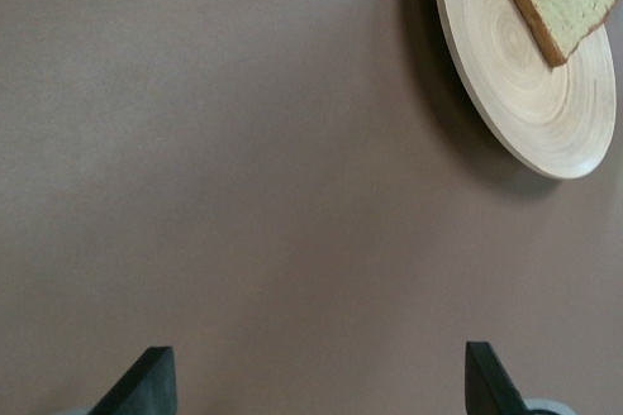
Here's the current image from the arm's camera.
- To line the tool tip up with the plate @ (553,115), do you move up or down in the image? Tell me briefly.
- I'd say up.
- How far is the plate in front of your fingers, counting only the direction they point, in centimeters? Tell me briefly.
- Around 36 cm forward.
- So is the plate left of the fingers, or right of them? Tell me briefly.
- right
